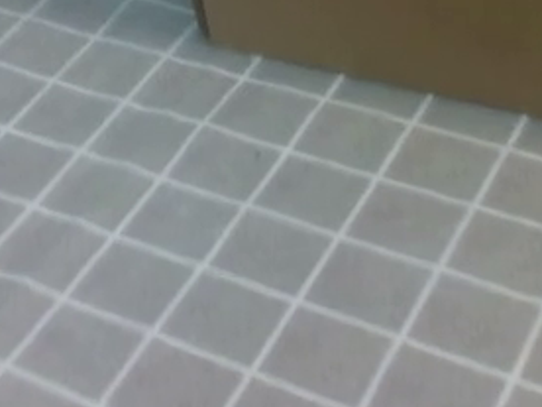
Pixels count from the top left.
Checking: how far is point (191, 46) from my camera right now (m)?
Approximately 0.635 m.
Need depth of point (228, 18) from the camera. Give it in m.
The camera is 0.609 m from point (228, 18).
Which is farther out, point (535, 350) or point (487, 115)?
Point (487, 115) is farther.
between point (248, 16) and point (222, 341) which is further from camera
Point (248, 16) lies farther out.
